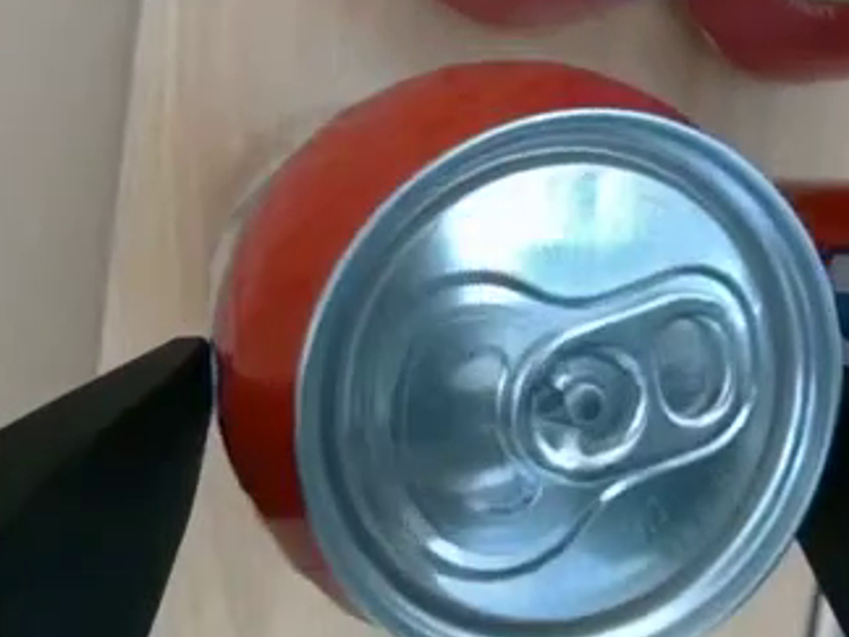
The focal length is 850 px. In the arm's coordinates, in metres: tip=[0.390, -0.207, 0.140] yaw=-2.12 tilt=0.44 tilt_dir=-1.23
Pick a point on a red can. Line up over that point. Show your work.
Red can: at (567, 386)
Going straight down, the gripper lands at: (487, 375)
Error right in the image ~ -0.005 m (measured parallel to the ground, though from here the point appears right of the landing spot)
Error up in the image ~ 0.005 m
Image right, in the arm's axes = (cos(yaw), sin(yaw)) = (cos(-2.12), sin(-2.12)) = (-0.522, -0.853)
Image up, in the arm's axes = (-sin(yaw), cos(yaw)) = (0.853, -0.522)
Move = error right * image right + error up * image up = -0.005 * (-0.522, -0.853) + 0.005 * (0.853, -0.522) = (0.007, 0.002) m
Goal = tip + move = (0.390, -0.207) + (0.007, 0.002) = (0.397, -0.205) m
Distance to move = sqrt(0.007**2 + 0.002**2) = 0.007 m
Lined up already (within 0.02 m)? 0.007 < 0.02, so yes
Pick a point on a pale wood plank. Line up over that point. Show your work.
Pale wood plank: at (187, 19)
Going straight down, the gripper lands at: (487, 375)
Error right in the image ~ -0.035 m
Error up in the image ~ 0.063 m
Image right, in the arm's axes = (cos(yaw), sin(yaw)) = (cos(-2.12), sin(-2.12)) = (-0.522, -0.853)
Image up, in the arm's axes = (-sin(yaw), cos(yaw)) = (0.853, -0.522)
Move = error right * image right + error up * image up = -0.035 * (-0.522, -0.853) + 0.063 * (0.853, -0.522) = (0.072, -0.003) m
Goal = tip + move = (0.390, -0.207) + (0.072, -0.003) = (0.462, -0.210) m
Distance to move = sqrt(0.072**2 + (-0.003)**2) = 0.072 m
Lined up already (within 0.02 m)? 0.072 >= 0.02, so no
